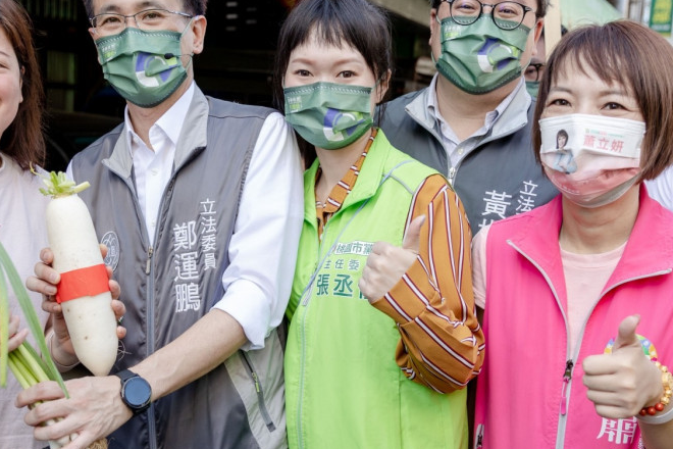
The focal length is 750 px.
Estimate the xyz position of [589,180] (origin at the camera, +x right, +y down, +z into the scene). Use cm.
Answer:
(56, -10, 171)

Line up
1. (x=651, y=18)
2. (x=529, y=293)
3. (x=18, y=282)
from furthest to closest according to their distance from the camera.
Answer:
1. (x=651, y=18)
2. (x=529, y=293)
3. (x=18, y=282)

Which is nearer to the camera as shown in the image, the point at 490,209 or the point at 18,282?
the point at 18,282

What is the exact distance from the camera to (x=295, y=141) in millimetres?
2148

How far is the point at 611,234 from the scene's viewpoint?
179 centimetres

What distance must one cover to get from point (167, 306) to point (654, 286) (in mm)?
1131

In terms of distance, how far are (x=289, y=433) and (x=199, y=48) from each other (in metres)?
1.12

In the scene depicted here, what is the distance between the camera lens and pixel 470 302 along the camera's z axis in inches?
70.0

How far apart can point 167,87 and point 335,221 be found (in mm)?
590

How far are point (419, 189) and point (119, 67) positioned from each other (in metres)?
0.86

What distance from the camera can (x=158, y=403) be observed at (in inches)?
74.6

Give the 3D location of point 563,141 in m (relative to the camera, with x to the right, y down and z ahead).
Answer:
(0.50, -0.19, 1.73)

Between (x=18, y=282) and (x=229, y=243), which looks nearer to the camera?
(x=18, y=282)

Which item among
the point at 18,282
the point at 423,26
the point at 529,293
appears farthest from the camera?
the point at 423,26

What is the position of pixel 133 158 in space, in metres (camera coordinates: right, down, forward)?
(-0.56, -0.18, 2.04)

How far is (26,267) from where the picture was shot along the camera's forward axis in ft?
6.52

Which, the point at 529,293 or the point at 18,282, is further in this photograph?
the point at 529,293

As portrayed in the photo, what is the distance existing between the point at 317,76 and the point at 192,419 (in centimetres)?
95

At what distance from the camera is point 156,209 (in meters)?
1.96

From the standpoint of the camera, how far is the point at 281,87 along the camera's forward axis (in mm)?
2094

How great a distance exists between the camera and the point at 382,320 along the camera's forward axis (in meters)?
1.84

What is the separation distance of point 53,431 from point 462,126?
1.43m

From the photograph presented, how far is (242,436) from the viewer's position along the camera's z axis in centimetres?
189
